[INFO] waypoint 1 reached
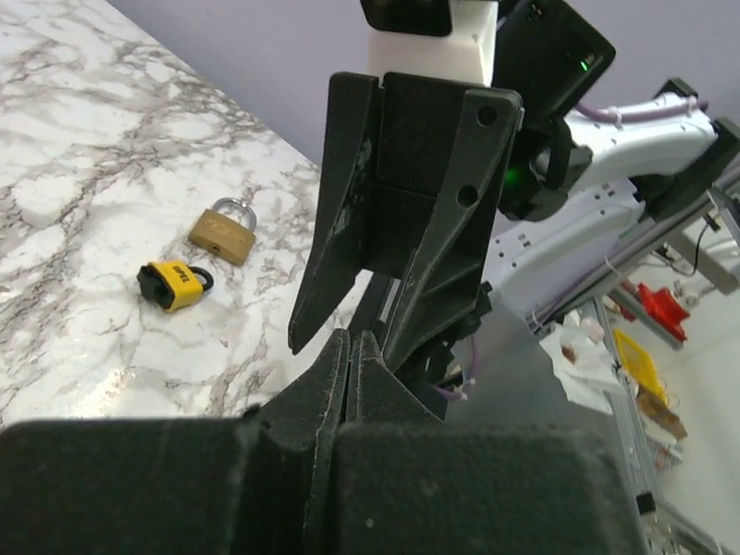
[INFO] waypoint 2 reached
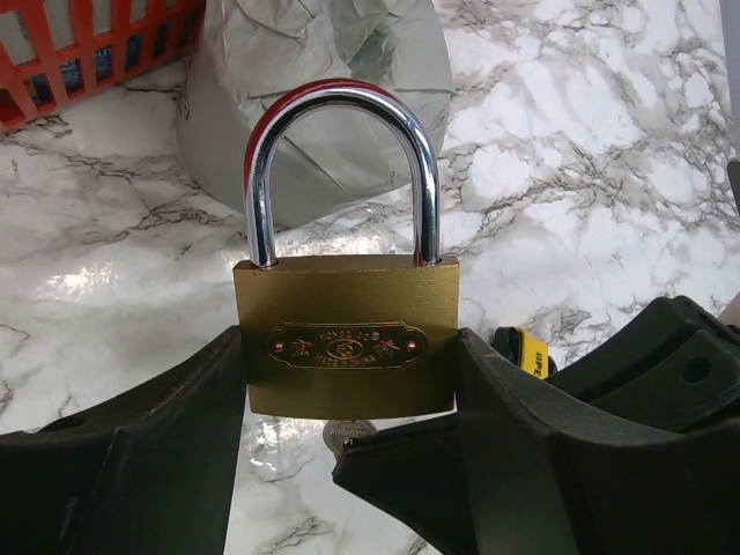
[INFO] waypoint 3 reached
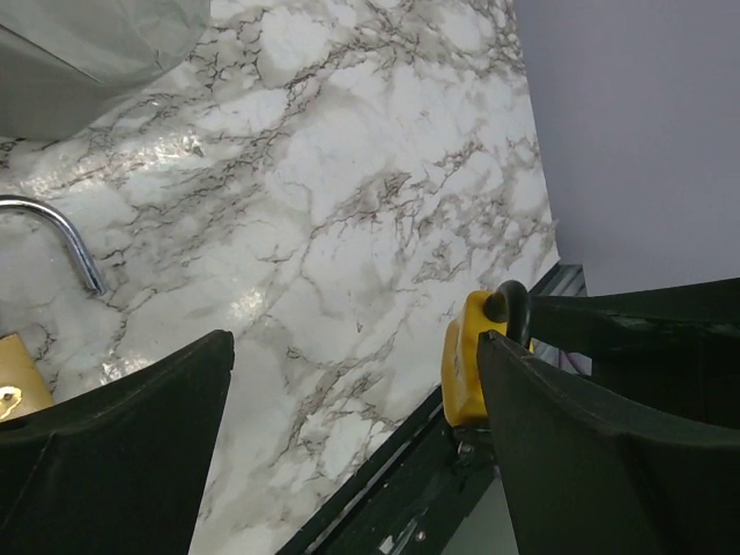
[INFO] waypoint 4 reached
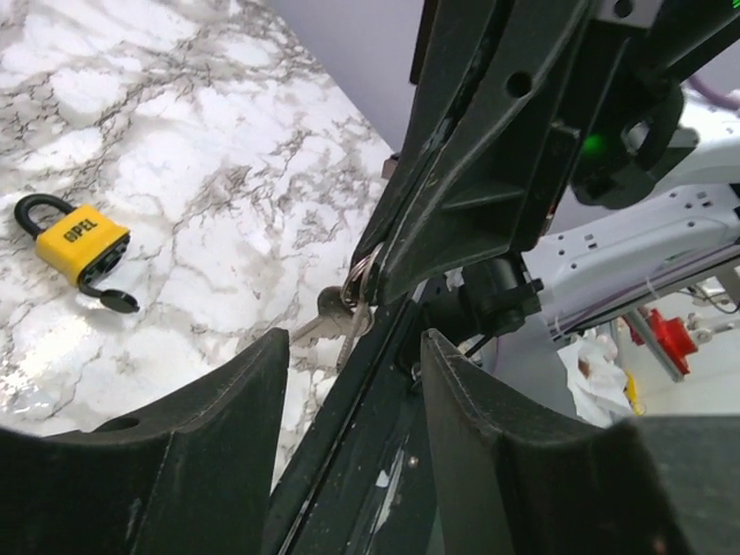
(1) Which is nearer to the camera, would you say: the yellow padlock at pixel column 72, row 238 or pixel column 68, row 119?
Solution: The yellow padlock at pixel column 72, row 238.
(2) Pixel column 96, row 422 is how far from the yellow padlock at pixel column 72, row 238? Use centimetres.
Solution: Around 12.0 centimetres.
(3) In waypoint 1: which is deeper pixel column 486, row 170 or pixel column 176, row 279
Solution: Pixel column 176, row 279.
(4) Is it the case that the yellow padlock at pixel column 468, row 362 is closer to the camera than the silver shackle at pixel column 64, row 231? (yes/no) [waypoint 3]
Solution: Yes.
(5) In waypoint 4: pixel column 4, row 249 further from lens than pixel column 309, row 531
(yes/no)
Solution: No.
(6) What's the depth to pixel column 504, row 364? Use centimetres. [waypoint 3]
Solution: Around 11.9 centimetres.
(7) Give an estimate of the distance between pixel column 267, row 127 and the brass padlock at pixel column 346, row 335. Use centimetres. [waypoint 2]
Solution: Around 6.2 centimetres.
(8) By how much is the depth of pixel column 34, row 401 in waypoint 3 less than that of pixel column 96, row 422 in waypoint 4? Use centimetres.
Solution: 7.2 centimetres.
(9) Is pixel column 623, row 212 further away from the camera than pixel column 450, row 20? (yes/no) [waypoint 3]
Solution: Yes.
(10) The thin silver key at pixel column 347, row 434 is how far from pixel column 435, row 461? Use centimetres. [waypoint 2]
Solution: Around 3.5 centimetres.
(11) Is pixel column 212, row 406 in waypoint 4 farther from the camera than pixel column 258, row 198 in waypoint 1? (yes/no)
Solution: No.
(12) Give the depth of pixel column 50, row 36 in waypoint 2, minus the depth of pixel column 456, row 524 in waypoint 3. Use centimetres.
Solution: -32.9 centimetres.
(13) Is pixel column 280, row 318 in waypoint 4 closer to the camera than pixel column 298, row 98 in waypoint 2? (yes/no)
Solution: No.
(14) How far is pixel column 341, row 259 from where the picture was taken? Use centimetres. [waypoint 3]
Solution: Around 36.6 centimetres.
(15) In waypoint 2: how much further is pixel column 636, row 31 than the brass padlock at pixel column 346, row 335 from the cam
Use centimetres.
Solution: Around 32.5 centimetres.
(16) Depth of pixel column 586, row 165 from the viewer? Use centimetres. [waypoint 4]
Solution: Around 26.5 centimetres.
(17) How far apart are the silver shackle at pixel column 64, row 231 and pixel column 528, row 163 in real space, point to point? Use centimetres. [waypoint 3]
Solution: Around 54.9 centimetres.
